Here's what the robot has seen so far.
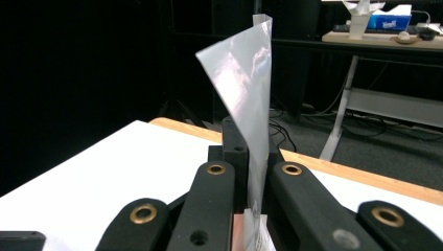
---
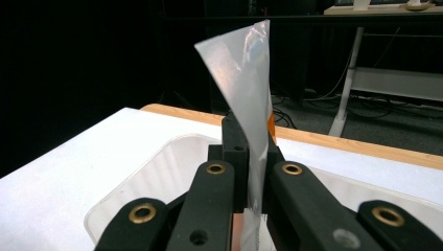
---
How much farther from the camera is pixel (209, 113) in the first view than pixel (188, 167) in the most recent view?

1.41 m.

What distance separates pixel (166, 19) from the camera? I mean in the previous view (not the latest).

About 1.28 m.

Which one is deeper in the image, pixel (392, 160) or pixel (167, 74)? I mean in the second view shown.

Pixel (167, 74).

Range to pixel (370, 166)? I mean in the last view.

About 0.31 m.

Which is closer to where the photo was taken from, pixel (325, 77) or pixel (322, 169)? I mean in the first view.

Pixel (322, 169).

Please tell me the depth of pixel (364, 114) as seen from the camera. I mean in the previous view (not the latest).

About 1.80 m.

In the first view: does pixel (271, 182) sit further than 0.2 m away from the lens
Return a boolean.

False

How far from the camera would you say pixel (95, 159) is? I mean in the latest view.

About 0.38 m.

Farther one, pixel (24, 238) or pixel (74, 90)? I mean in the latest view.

Pixel (74, 90).

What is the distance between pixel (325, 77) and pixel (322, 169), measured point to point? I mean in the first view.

About 1.59 m.

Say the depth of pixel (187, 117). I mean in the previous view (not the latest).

About 1.63 m.

